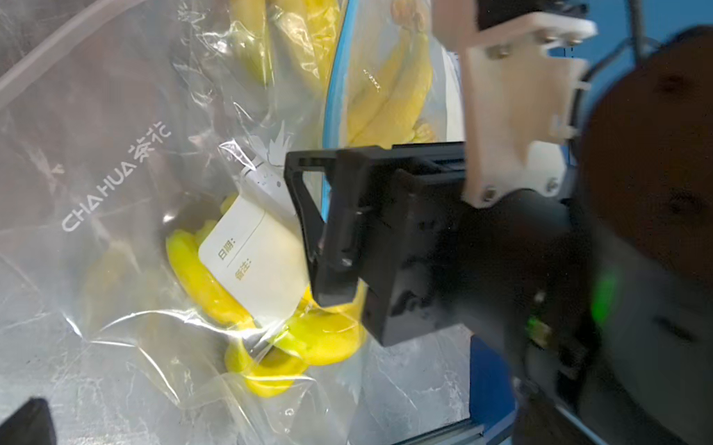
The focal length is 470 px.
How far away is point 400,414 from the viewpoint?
2.037 feet

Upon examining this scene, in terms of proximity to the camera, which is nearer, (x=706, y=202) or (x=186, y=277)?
(x=706, y=202)

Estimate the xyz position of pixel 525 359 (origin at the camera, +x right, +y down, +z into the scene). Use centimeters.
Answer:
(5.2, 4.0, 16.6)

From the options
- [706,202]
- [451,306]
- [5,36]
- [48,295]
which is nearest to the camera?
[706,202]

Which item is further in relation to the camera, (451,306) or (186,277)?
(186,277)

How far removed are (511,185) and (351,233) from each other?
0.063 m

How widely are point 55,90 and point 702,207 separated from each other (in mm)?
293

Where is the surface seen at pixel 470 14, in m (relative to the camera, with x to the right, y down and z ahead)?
(0.042, -0.073, 0.174)

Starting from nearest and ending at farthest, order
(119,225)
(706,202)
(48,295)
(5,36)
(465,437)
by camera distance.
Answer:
1. (706,202)
2. (5,36)
3. (48,295)
4. (119,225)
5. (465,437)

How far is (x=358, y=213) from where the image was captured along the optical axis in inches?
7.14

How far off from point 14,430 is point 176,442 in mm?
287

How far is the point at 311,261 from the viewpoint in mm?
217

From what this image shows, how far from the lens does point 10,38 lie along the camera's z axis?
226 millimetres

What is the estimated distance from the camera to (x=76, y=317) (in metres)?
0.270

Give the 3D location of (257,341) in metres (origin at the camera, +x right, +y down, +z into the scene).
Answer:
(-0.063, 0.068, 0.294)

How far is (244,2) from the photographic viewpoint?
0.335 metres

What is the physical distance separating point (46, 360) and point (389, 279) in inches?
8.25

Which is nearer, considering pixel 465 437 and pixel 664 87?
pixel 664 87

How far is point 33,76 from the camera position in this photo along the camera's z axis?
227 mm

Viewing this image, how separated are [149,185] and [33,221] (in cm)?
7.7

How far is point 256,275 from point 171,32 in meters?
0.180

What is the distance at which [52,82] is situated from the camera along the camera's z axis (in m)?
0.246

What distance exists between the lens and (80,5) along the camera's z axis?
0.258 meters
